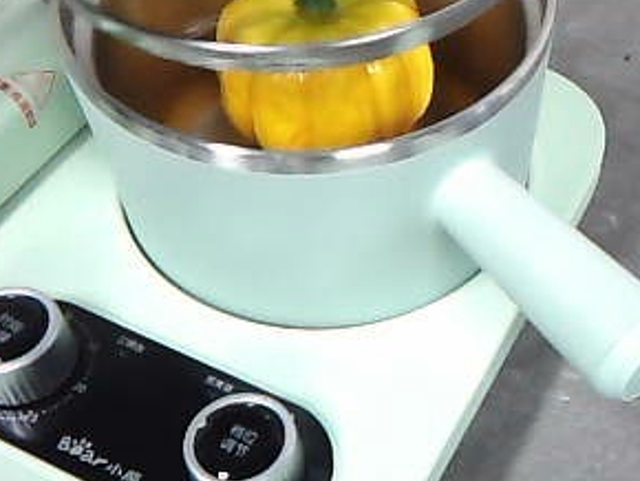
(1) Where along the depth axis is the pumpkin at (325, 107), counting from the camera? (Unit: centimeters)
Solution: I'd estimate 35.9 cm.
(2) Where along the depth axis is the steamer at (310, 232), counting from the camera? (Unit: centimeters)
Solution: I'd estimate 30.4 cm.
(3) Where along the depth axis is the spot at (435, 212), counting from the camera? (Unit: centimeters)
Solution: I'd estimate 30.4 cm.
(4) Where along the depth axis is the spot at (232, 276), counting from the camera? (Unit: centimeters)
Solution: I'd estimate 33.3 cm.
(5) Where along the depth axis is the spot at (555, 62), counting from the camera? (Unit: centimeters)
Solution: I'd estimate 50.2 cm.
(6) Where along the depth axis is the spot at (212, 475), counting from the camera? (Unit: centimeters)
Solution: I'd estimate 29.4 cm.
